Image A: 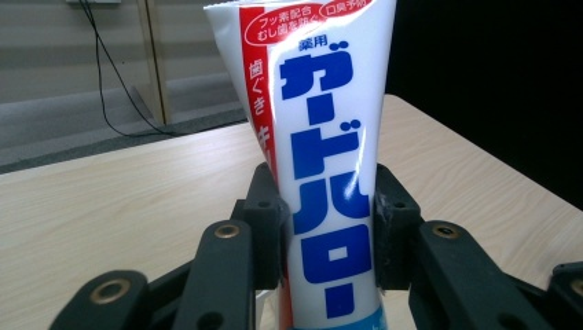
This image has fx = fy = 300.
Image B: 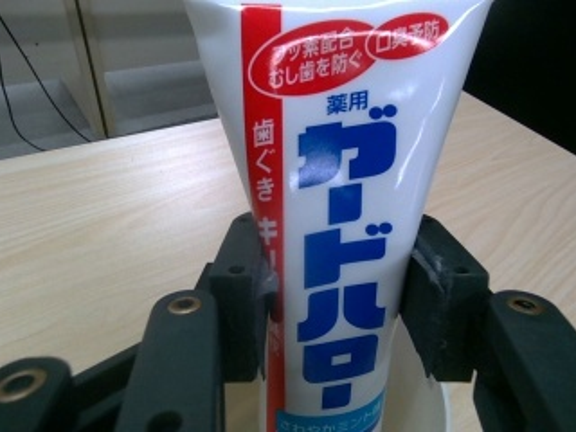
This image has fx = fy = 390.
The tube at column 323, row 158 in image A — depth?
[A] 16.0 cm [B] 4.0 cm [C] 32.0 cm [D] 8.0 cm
D
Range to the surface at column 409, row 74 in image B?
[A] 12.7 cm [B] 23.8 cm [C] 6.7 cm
C
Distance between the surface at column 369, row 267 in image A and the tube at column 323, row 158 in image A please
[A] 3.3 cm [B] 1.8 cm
A
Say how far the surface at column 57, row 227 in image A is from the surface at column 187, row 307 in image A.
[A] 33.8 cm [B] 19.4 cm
A
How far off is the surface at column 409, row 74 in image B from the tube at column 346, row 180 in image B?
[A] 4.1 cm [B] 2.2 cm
B
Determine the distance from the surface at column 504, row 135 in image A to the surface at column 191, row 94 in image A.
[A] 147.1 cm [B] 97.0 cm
A
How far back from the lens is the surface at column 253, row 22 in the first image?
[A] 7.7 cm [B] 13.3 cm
A
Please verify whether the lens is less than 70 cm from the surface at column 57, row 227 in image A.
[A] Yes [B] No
A
